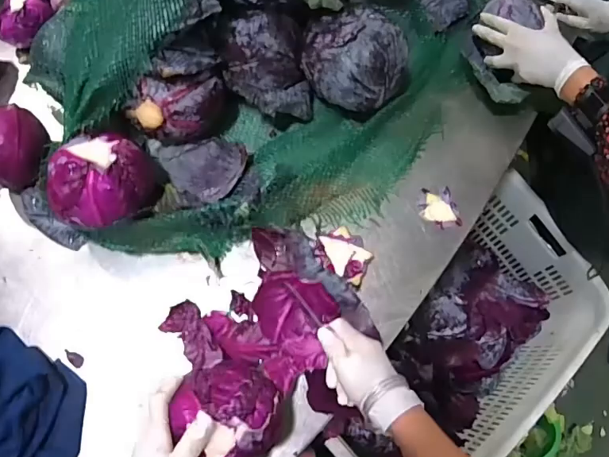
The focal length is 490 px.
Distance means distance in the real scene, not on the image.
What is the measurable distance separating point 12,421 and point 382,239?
50.9 cm

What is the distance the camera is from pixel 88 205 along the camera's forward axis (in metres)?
0.496

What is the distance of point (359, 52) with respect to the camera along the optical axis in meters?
0.538

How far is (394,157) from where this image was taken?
0.635 metres

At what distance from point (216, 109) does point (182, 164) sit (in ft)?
0.277

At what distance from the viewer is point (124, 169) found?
50.4cm

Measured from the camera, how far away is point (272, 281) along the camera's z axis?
0.535 metres

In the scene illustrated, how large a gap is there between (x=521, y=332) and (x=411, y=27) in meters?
0.668

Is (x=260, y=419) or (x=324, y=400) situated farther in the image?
(x=324, y=400)

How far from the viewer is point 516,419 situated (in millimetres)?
774

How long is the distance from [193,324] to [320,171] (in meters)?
0.239

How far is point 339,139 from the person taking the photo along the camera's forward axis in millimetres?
612

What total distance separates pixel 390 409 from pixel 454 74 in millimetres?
482

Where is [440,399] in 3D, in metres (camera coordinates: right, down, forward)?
(0.282, 0.326, 0.903)

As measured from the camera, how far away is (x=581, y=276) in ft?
2.811

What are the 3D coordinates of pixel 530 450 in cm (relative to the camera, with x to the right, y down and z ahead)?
(56.7, 50.0, 99.5)

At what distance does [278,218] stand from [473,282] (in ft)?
2.032

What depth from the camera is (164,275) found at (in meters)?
0.571

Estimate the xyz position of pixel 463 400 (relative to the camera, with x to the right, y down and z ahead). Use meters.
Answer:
(0.335, 0.335, 0.913)
